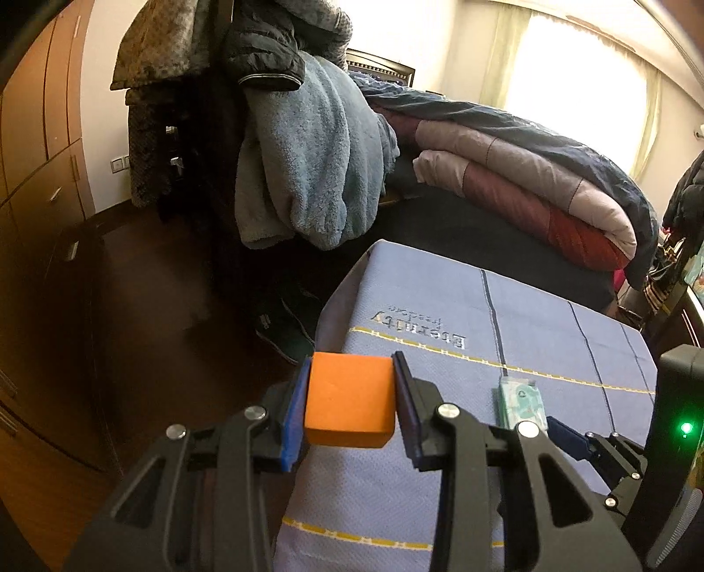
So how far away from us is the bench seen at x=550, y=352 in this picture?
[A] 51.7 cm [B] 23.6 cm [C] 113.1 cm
[B]
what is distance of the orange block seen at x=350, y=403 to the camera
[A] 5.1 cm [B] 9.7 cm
[B]
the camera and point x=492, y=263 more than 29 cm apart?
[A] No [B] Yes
[B]
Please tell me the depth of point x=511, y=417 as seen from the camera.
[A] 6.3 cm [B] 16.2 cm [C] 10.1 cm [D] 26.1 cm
[B]
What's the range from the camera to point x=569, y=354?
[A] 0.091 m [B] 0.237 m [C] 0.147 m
[B]
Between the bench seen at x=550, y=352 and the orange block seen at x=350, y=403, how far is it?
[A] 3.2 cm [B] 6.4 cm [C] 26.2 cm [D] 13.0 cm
[C]
